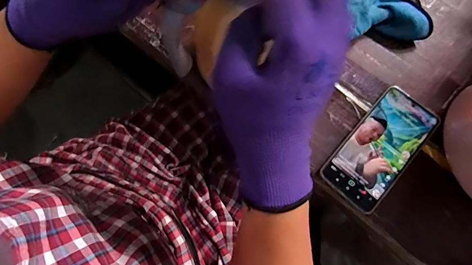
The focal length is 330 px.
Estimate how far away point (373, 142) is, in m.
0.42
